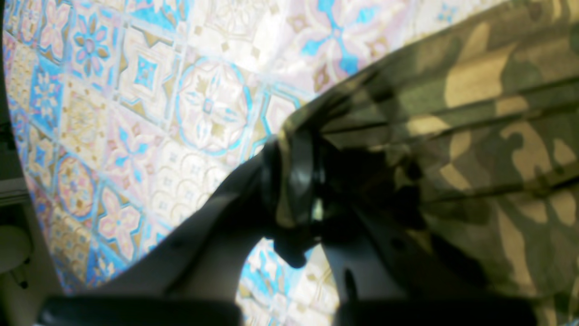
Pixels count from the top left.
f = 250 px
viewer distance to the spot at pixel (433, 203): 13.3 cm
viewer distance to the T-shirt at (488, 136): 12.0 cm
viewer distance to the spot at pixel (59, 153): 29.1 cm
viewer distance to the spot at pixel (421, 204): 13.5 cm
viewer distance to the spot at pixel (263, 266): 19.8 cm
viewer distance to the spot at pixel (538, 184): 11.6 cm
